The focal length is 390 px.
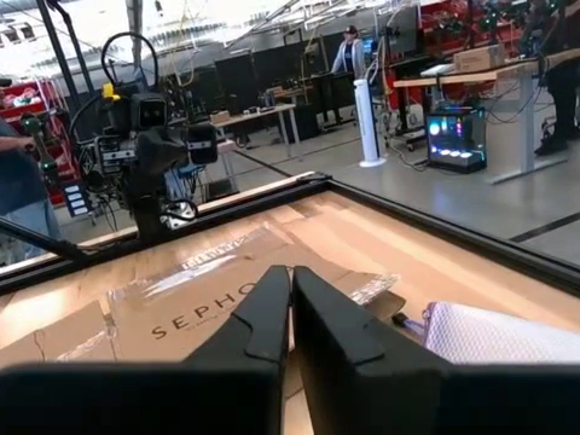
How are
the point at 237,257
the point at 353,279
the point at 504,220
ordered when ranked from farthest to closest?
the point at 504,220
the point at 237,257
the point at 353,279

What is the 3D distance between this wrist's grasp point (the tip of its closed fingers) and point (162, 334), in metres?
0.333

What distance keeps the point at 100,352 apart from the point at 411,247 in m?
0.385

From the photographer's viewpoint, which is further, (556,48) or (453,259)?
(556,48)

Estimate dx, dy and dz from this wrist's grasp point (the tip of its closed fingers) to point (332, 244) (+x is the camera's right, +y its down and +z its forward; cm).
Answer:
(6.0, 2.1, 46.5)

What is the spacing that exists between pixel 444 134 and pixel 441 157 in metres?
0.202

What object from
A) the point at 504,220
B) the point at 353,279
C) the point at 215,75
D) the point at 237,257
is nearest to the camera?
the point at 353,279

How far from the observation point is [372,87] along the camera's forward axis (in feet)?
13.229

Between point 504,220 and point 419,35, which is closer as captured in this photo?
point 504,220

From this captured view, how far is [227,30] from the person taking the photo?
4.429 m

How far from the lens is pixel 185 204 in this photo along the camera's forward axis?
31.20 inches

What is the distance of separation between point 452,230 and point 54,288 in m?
0.628

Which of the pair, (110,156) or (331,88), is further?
(331,88)

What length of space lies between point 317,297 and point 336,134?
17.348 feet

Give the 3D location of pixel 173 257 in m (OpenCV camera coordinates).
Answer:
(-0.200, 0.069, 0.660)

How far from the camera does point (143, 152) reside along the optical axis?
0.552m

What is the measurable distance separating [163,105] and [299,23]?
15.175ft

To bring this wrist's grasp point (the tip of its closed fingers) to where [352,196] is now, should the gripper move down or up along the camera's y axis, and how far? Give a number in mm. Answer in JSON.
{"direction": "up", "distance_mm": 57}

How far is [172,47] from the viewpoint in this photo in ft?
14.015

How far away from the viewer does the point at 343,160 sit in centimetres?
402.6

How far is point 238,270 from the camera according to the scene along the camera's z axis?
0.496 m

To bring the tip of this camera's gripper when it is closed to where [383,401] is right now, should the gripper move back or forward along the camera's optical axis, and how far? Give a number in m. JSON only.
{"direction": "back", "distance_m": 0.059}

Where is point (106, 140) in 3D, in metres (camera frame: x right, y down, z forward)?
(-0.264, -0.111, 0.547)

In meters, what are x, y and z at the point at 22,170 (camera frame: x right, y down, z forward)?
(-1.486, -0.259, 2.055)

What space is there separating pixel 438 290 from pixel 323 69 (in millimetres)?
4869

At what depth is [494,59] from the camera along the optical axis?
2920mm

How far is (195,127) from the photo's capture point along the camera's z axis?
624 millimetres
